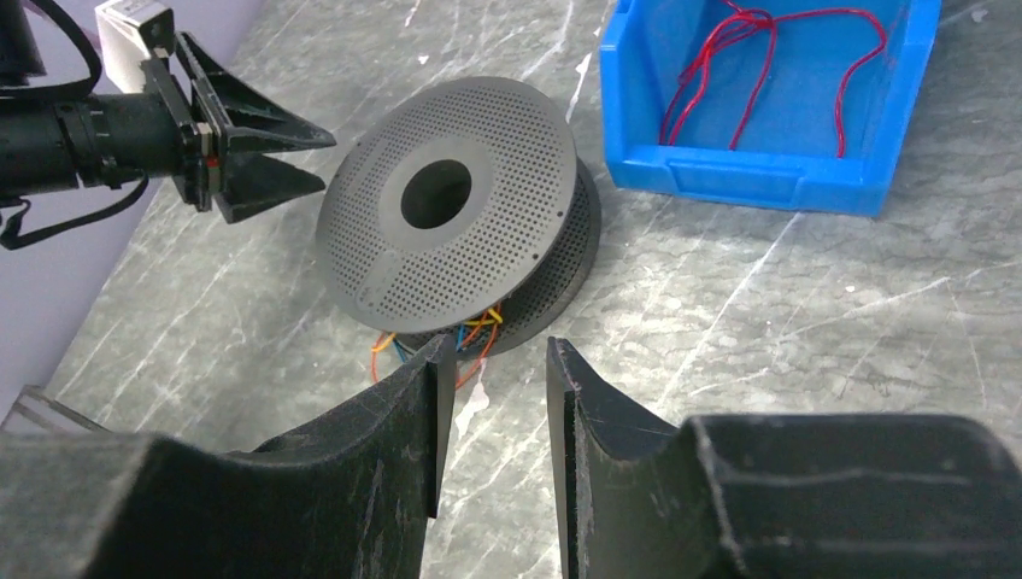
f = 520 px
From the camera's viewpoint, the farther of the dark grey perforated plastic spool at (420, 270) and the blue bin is the dark grey perforated plastic spool.
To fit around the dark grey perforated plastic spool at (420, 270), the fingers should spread 7.7 in.
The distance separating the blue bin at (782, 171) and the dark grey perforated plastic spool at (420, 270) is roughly 8.6 in.
